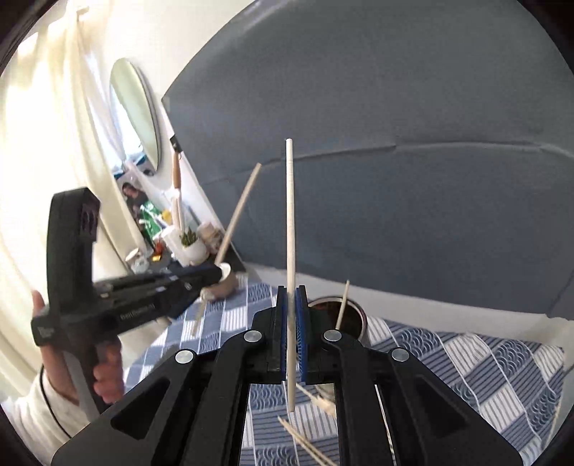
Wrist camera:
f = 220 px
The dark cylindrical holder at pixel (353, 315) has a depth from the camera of 269 millimeters.
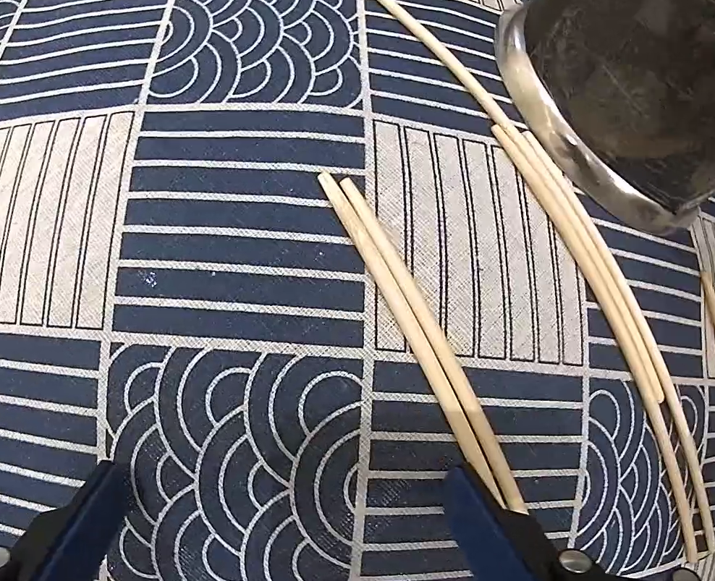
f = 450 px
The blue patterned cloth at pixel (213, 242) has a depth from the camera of 115 millimeters.
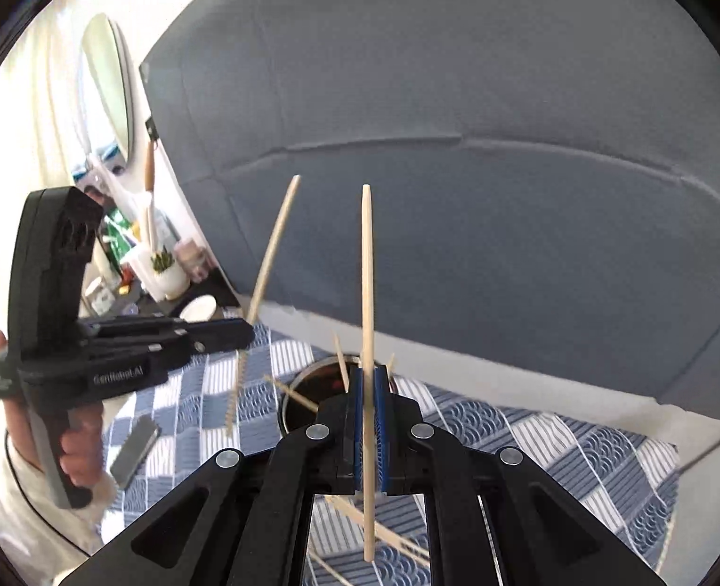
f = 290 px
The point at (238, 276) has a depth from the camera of 637 millimeters.
